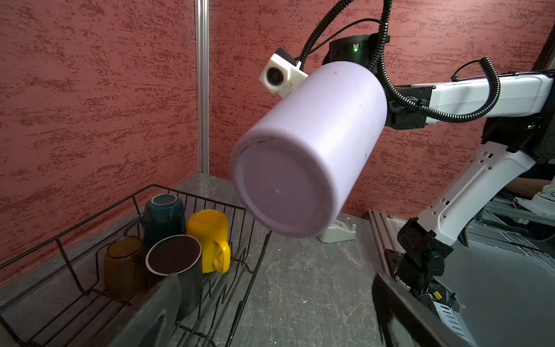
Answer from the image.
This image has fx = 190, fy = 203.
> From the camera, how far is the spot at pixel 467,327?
40.0 cm
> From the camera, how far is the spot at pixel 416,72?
59.5 cm
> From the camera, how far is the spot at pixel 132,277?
32.3 cm
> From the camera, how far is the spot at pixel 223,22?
69.7 cm
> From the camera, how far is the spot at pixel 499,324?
41.7 cm
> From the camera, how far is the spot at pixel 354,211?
79.1 cm
